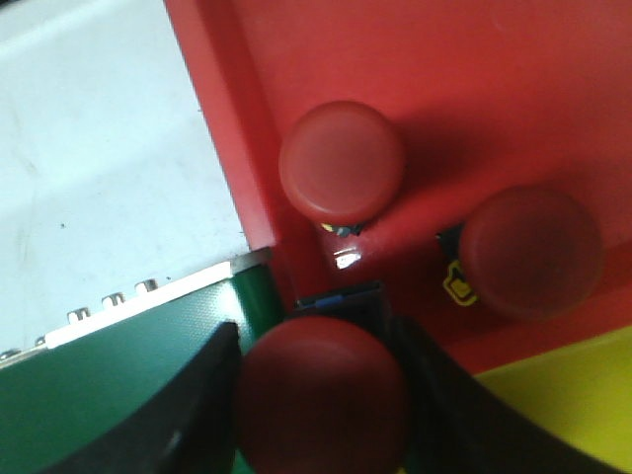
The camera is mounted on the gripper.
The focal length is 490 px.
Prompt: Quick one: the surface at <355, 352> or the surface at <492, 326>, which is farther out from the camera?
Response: surface at <492, 326>

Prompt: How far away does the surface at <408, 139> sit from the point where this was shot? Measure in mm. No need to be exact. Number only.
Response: 218

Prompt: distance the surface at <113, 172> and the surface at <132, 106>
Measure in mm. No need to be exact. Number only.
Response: 34

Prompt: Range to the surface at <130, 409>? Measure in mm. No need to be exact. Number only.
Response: 163

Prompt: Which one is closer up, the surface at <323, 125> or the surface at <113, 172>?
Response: surface at <323, 125>

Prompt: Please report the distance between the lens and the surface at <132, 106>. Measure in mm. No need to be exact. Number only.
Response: 242

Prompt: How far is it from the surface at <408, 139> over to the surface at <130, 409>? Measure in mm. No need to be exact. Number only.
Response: 153

